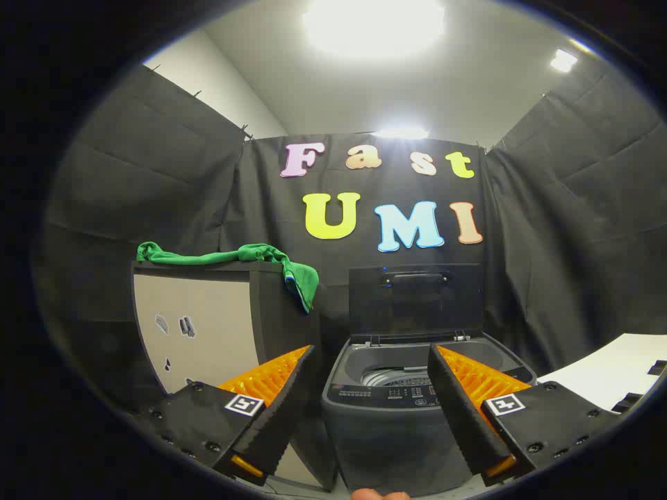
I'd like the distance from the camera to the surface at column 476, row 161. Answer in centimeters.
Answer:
Close to 126.9 cm.
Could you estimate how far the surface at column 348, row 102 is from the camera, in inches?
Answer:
That's 89.1 in.
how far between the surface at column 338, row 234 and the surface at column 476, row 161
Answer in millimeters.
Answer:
About 1157 mm apart.
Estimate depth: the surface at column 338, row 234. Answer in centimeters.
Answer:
About 123.7 cm from the camera.
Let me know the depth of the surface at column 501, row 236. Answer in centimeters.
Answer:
103.3 cm from the camera.
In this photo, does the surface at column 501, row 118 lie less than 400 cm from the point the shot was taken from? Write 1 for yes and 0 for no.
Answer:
1
